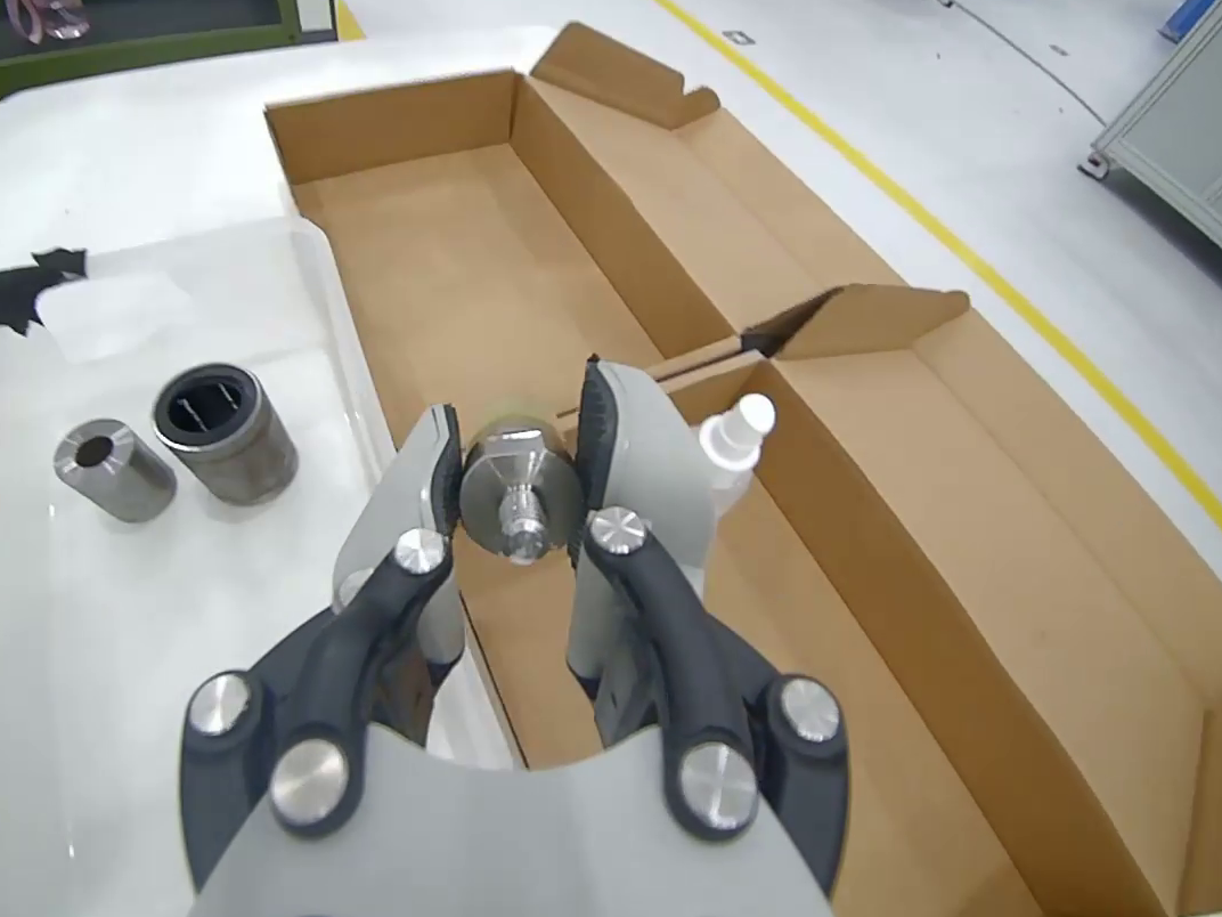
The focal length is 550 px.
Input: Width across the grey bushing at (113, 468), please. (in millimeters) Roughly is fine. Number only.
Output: 40
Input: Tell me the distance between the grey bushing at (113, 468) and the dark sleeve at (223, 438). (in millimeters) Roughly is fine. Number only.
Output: 64
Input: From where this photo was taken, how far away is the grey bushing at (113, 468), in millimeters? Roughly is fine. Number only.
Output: 262
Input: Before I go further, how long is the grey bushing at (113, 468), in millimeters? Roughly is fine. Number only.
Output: 61
